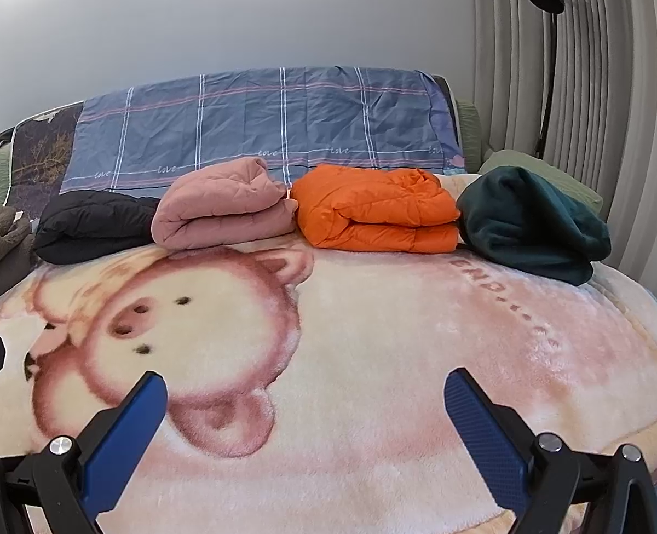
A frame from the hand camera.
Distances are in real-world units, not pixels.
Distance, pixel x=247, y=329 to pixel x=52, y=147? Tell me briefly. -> roughly 1345 mm
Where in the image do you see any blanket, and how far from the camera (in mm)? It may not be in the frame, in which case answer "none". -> x=368, y=359, 311 mm
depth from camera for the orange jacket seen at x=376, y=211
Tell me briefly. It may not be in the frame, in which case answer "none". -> The orange jacket seen at x=376, y=211 sits about 461 mm away.
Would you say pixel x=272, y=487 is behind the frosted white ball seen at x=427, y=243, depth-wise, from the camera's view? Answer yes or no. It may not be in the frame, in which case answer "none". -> none
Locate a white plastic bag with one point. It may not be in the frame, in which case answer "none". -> none
